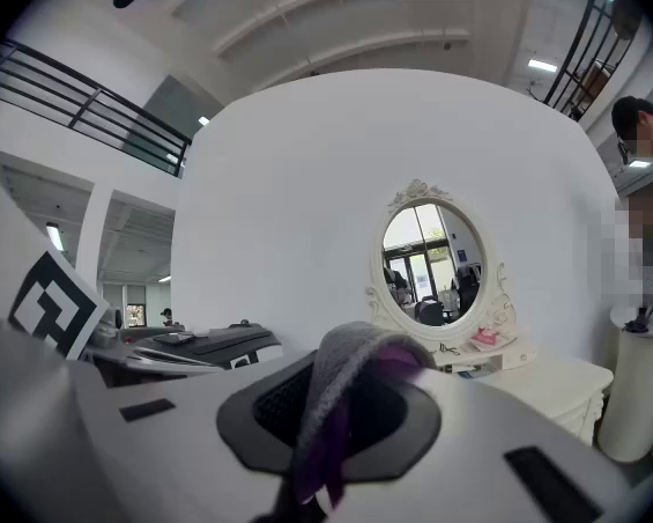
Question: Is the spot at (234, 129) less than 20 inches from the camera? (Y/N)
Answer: N

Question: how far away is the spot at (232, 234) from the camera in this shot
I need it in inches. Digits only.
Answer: 46.0

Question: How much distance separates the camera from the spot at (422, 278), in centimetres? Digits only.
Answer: 71.5

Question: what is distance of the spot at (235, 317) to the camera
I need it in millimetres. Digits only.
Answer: 1073

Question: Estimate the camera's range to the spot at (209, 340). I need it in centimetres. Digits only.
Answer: 45.9

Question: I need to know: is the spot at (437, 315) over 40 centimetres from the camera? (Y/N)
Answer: Y

